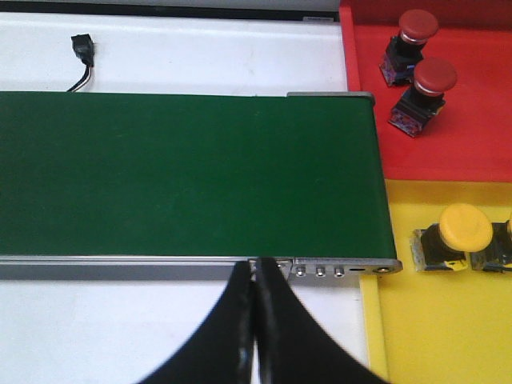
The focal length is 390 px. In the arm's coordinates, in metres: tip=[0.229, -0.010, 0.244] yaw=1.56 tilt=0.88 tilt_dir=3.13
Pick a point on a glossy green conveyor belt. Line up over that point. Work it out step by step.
Glossy green conveyor belt: pixel (174, 175)
Where the gripper would land: (265, 366)
Error right in the image ≈ -0.068 m
Error up in the image ≈ 0.133 m
Image right, in the arm's axes = (cos(yaw), sin(yaw)) = (cos(1.56), sin(1.56)) = (0.011, 1.000)
Image up, in the arm's axes = (-sin(yaw), cos(yaw)) = (-1.000, 0.011)
Move = error right * image right + error up * image up = -0.068 * (0.011, 1.000) + 0.133 * (-1.000, 0.011) = (-0.134, -0.067) m
New position = tip + move = (0.229, -0.010) + (-0.134, -0.067) = (0.095, -0.077) m
Distance to move = sqrt((-0.134)^2 + (-0.067)^2) = 0.150 m
Lined up already (within 0.02 m)? 0.150 >= 0.02, so no
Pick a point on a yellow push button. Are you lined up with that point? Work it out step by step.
Yellow push button: pixel (465, 226)
Where the gripper would land: (265, 366)
Error right in the image ≈ 0.151 m
Error up in the image ≈ 0.088 m
Image right, in the arm's axes = (cos(yaw), sin(yaw)) = (cos(1.56), sin(1.56)) = (0.011, 1.000)
Image up, in the arm's axes = (-sin(yaw), cos(yaw)) = (-1.000, 0.011)
Move = error right * image right + error up * image up = 0.151 * (0.011, 1.000) + 0.088 * (-1.000, 0.011) = (-0.086, 0.152) m
New position = tip + move = (0.229, -0.010) + (-0.086, 0.152) = (0.143, 0.142) m
Distance to move = sqrt((-0.086)^2 + 0.152^2) = 0.175 m
Lined up (within 0.02 m)? 0.175 >= 0.02, so no
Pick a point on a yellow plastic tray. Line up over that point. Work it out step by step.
Yellow plastic tray: pixel (445, 327)
Where the gripper would land: (265, 366)
Error right in the image ≈ 0.152 m
Error up in the image ≈ 0.029 m
Image right, in the arm's axes = (cos(yaw), sin(yaw)) = (cos(1.56), sin(1.56)) = (0.011, 1.000)
Image up, in the arm's axes = (-sin(yaw), cos(yaw)) = (-1.000, 0.011)
Move = error right * image right + error up * image up = 0.152 * (0.011, 1.000) + 0.029 * (-1.000, 0.011) = (-0.027, 0.152) m
New position = tip + move = (0.229, -0.010) + (-0.027, 0.152) = (0.202, 0.142) m
Distance to move = sqrt((-0.027)^2 + 0.152^2) = 0.154 m
Lined up already (within 0.02 m)? 0.154 >= 0.02, so no
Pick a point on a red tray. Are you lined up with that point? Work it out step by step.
Red tray: pixel (465, 146)
Where the gripper would land: (265, 366)
Error right in the image ≈ 0.215 m
Error up in the image ≈ 0.207 m
Image right, in the arm's axes = (cos(yaw), sin(yaw)) = (cos(1.56), sin(1.56)) = (0.011, 1.000)
Image up, in the arm's axes = (-sin(yaw), cos(yaw)) = (-1.000, 0.011)
Move = error right * image right + error up * image up = 0.215 * (0.011, 1.000) + 0.207 * (-1.000, 0.011) = (-0.205, 0.217) m
New position = tip + move = (0.229, -0.010) + (-0.205, 0.217) = (0.024, 0.207) m
Distance to move = sqrt((-0.205)^2 + 0.217^2) = 0.299 m
Lined up (within 0.02 m)? 0.299 >= 0.02, so no
